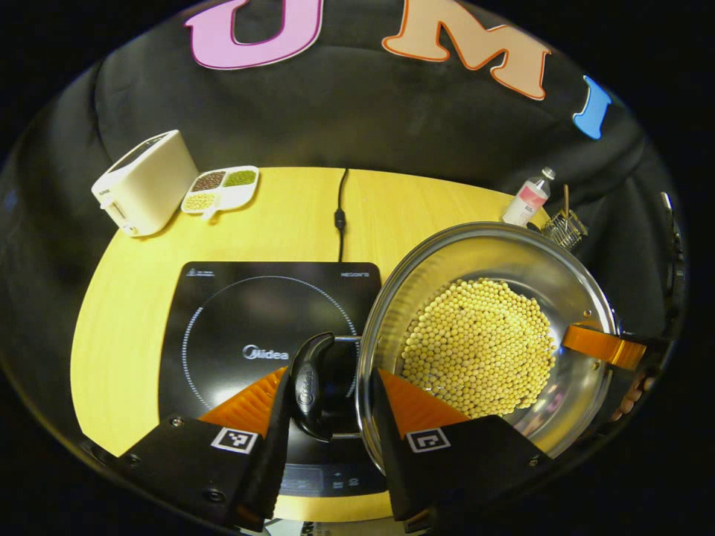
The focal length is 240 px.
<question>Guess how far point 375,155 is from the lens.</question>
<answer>48.6 cm</answer>
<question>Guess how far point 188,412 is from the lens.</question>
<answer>16.2 cm</answer>
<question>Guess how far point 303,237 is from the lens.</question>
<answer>38.1 cm</answer>
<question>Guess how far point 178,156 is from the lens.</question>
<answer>33.3 cm</answer>
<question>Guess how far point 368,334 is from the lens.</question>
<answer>14.4 cm</answer>
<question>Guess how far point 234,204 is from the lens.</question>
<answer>39.4 cm</answer>
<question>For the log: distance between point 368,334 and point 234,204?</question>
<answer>39.1 cm</answer>
